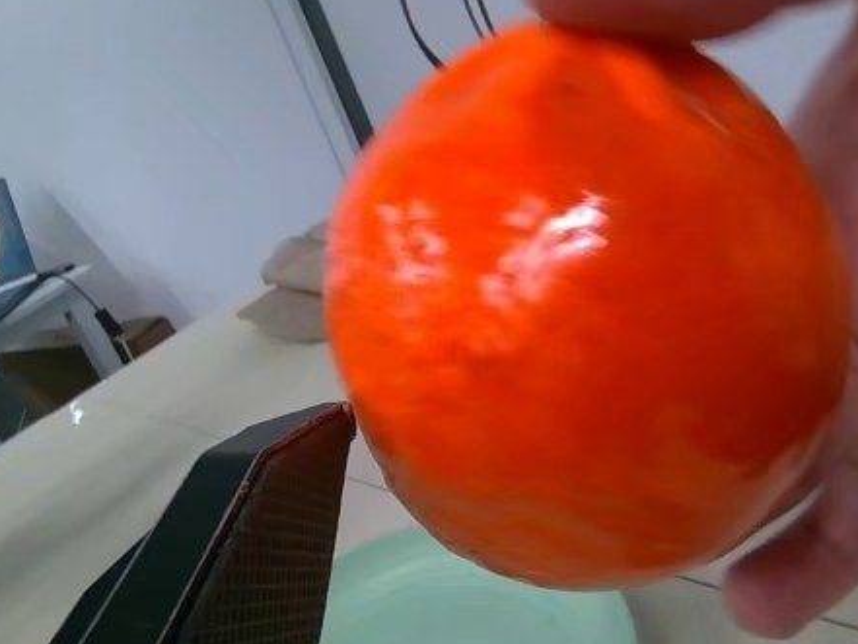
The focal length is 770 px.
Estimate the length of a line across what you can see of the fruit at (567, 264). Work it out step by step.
Physical span ≈ 6.9 cm
Endpoints: (462, 54), (713, 557)
Apparent span = √((713 − 462)² + (557 − 54)²) = 562 px
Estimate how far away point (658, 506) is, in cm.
8.5
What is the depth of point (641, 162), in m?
0.081
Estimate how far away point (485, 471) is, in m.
0.086
